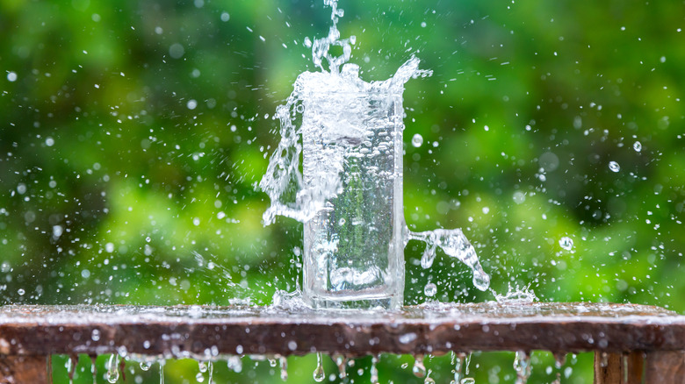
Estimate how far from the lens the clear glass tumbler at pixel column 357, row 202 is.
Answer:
76 centimetres.
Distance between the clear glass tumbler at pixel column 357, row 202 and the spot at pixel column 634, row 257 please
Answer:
42 centimetres.
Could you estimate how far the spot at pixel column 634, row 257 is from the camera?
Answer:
109 centimetres.
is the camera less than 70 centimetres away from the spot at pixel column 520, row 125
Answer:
No.
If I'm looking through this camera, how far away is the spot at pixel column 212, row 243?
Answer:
106 centimetres.
